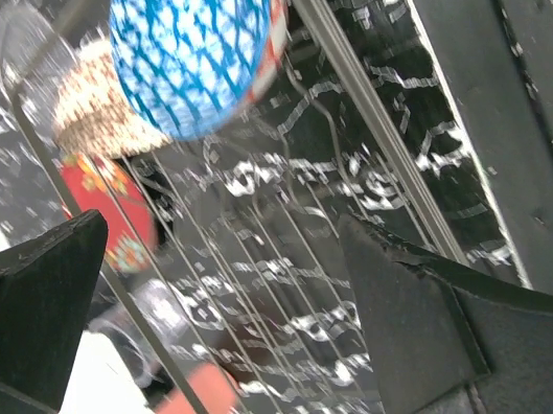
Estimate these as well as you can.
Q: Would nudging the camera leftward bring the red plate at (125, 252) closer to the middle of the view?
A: yes
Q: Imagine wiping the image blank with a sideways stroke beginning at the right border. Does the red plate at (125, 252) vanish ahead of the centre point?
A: no
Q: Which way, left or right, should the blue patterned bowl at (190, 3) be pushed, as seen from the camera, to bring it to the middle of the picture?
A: right
